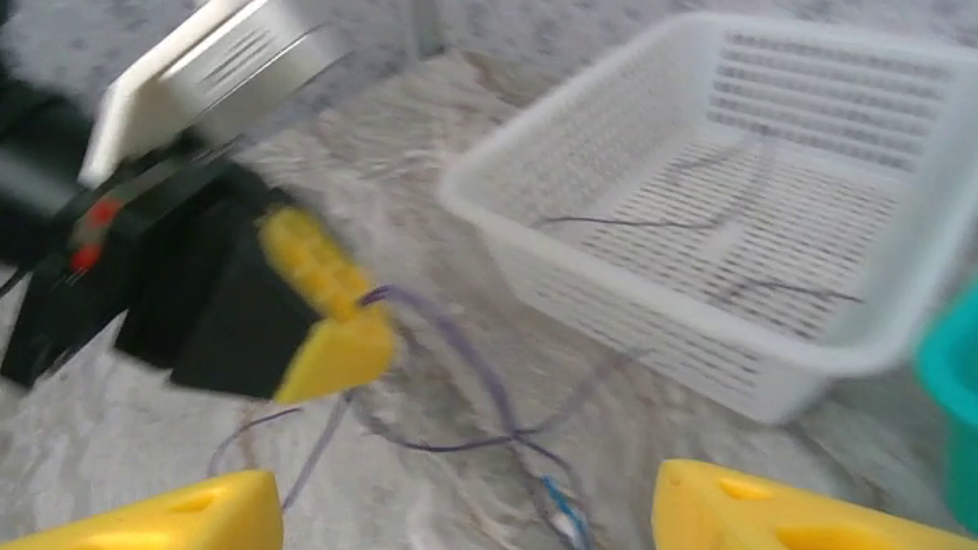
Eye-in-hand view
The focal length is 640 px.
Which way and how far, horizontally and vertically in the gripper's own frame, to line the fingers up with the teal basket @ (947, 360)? right: 196 mm, down: 74 mm
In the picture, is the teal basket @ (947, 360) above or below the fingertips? above
